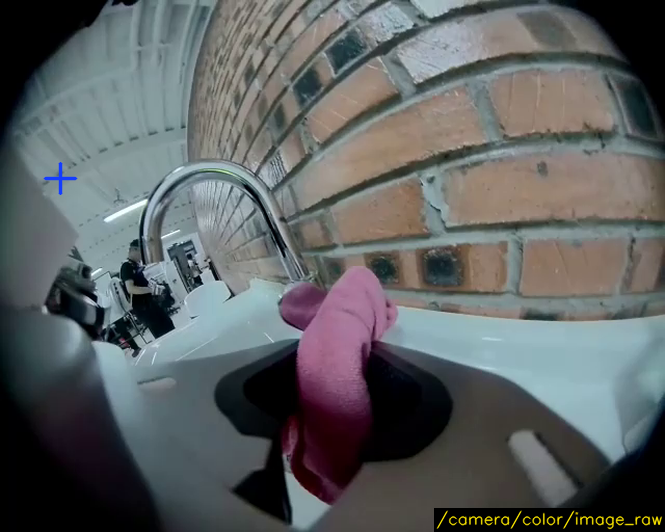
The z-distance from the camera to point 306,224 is two hundred forty-one millimetres.
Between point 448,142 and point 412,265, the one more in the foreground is point 448,142.
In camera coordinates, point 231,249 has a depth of seven hundred ninety-six millimetres.
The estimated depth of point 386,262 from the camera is one hundred seventy-two millimetres.
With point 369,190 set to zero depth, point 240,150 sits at one hundred fifty-one millimetres.
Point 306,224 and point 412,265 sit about one hundred sixty-five millimetres from each other.
